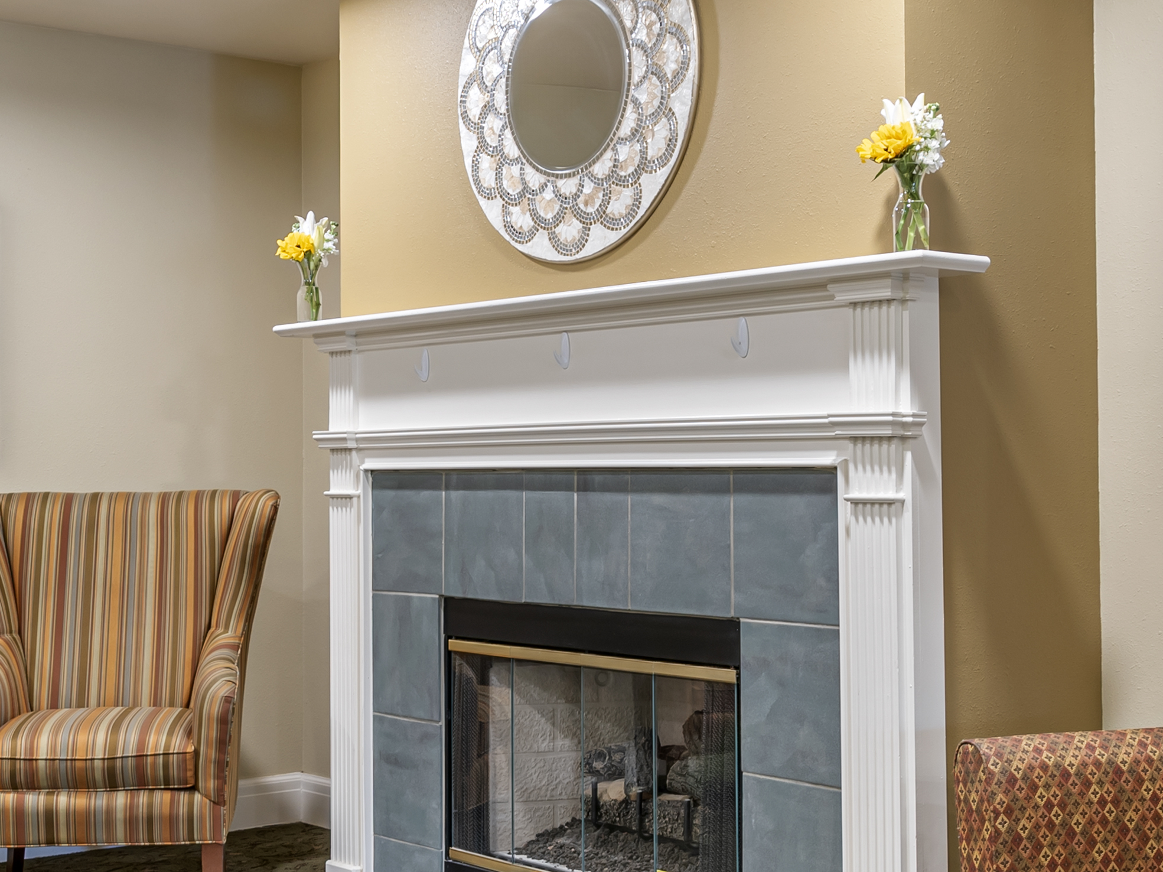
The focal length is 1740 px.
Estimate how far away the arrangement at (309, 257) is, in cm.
460.0
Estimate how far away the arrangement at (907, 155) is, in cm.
316.5
